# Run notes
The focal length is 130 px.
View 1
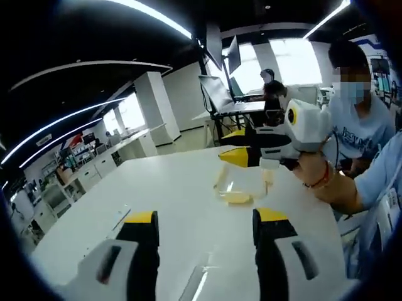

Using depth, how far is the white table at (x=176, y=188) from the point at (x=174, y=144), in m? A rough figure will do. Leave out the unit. 3.9
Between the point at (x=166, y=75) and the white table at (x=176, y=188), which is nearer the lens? white table at (x=176, y=188)
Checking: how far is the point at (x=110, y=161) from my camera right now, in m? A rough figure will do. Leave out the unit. 2.0
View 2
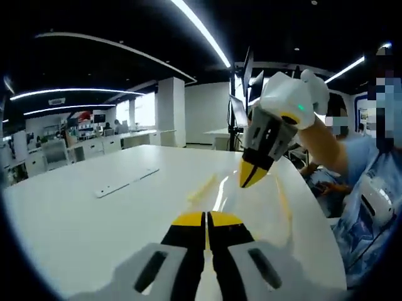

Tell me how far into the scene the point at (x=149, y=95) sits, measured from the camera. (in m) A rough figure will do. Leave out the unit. 5.4
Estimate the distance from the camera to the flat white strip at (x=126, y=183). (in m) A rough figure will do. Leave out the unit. 0.4
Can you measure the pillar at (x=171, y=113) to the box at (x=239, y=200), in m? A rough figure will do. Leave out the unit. 4.6
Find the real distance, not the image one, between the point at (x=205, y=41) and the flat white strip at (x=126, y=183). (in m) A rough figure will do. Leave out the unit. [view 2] 3.4
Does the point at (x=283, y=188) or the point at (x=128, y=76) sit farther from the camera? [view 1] point at (x=128, y=76)
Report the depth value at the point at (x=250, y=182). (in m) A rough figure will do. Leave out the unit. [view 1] 0.4
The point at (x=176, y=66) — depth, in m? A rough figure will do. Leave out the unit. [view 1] 4.5
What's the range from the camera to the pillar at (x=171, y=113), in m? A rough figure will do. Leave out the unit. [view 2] 4.5
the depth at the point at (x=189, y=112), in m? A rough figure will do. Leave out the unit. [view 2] 5.5
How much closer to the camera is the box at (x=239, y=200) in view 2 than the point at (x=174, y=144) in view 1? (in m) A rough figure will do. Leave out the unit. 3.9
